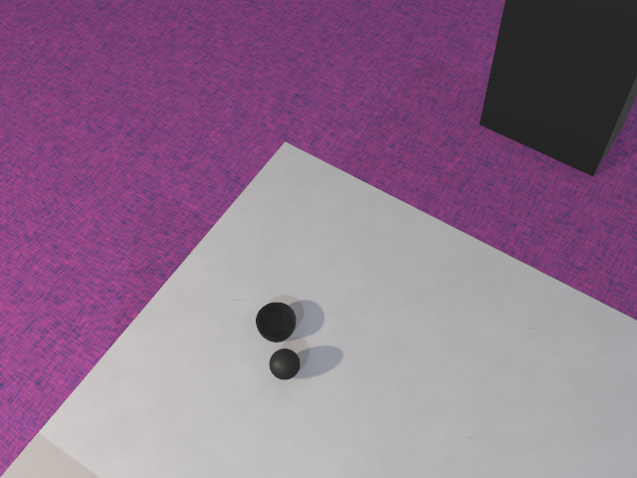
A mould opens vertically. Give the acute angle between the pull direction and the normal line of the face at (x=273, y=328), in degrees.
0 degrees.
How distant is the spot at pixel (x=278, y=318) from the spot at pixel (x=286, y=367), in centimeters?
10.0 cm.
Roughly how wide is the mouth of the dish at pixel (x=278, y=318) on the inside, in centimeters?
5.5 cm.
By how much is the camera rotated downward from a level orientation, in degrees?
58 degrees.
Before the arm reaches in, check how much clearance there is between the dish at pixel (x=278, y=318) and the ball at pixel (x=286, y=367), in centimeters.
1.9 cm.
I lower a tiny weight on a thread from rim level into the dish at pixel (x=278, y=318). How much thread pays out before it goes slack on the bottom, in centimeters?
2.0 cm.
